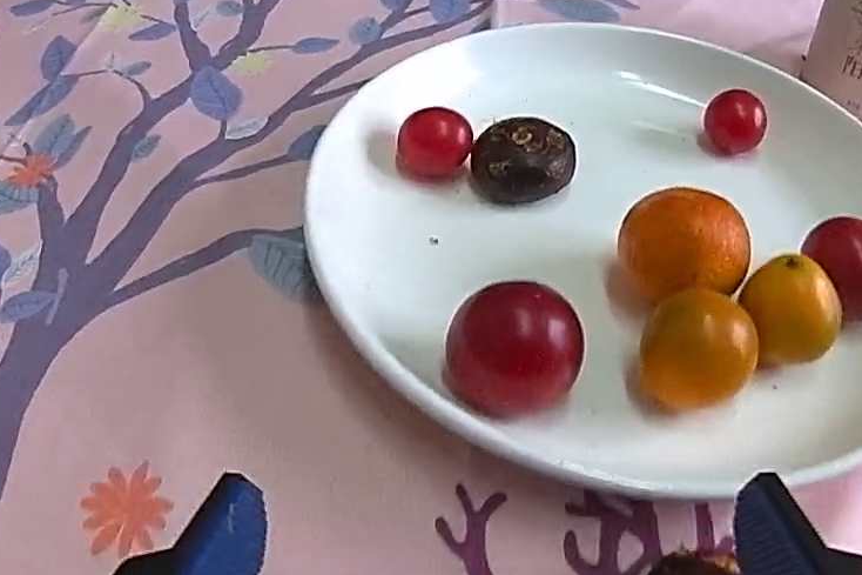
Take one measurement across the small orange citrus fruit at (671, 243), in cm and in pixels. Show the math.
Actual span ≈ 4.5 cm
Edges: (617, 250), (748, 235)
Span in pixels = √((748 − 617)² + (250 − 235)²) = 132 px
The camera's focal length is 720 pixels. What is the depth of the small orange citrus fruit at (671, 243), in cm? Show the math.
Depth = focal length × actual span / span in pixels = 720 × 4.5 / 132 = 24.5 cm
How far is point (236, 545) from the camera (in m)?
0.103
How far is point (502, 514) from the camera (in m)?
0.205
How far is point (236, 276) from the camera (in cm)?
25.9
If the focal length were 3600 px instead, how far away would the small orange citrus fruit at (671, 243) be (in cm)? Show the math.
Depth = focal length × actual span / span in pixels = 3600 × 4.5 / 132 = 122.7 cm
